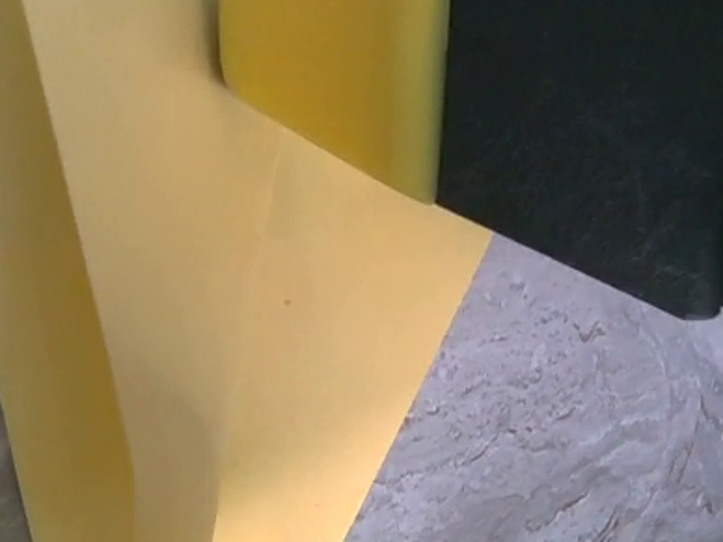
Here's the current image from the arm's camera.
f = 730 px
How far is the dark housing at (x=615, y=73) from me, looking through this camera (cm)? 7.0 centimetres
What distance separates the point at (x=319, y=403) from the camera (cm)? 12.5 centimetres
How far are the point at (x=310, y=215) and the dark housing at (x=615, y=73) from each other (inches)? 2.3 inches
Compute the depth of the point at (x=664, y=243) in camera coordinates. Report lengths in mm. 73 millimetres
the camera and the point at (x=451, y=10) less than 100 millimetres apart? Yes
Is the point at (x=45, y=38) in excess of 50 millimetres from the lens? Yes
